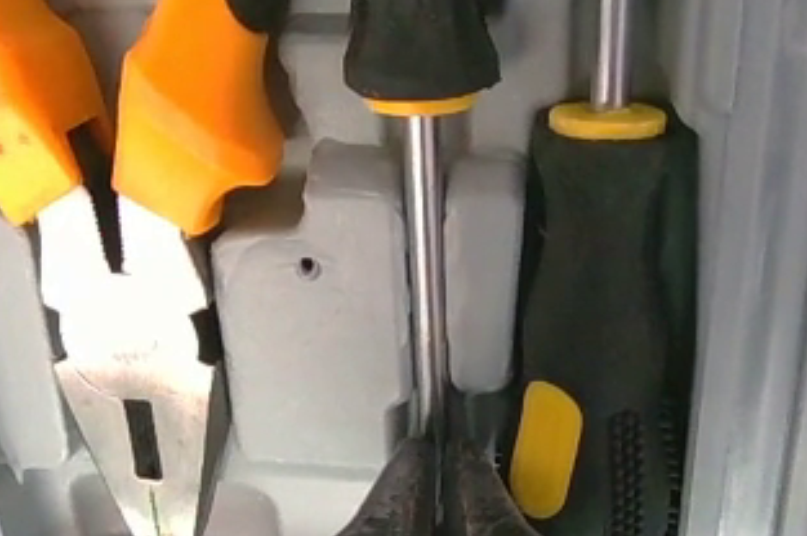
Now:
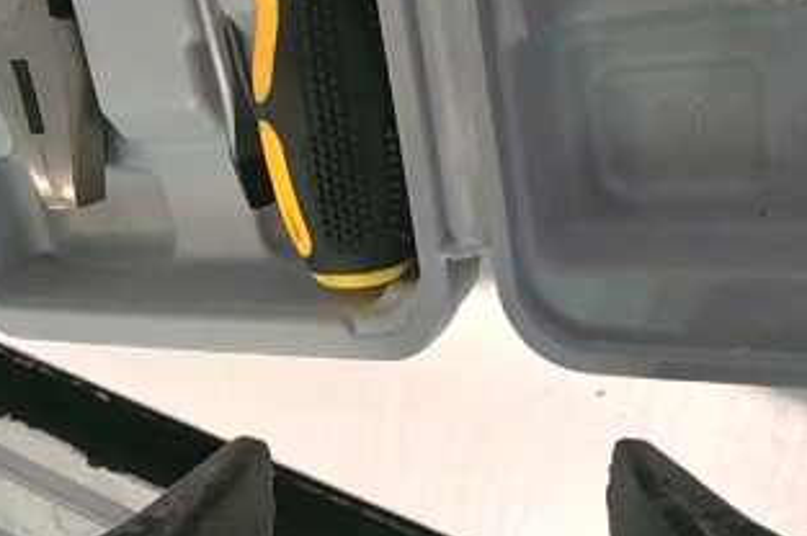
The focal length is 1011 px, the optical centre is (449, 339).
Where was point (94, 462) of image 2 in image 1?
out of view
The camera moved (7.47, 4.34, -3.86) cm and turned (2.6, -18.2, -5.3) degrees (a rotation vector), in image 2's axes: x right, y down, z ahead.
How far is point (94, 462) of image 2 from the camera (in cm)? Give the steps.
In image 1: out of view, so can't triangulate
Estimated depth ≈ 25.4 cm
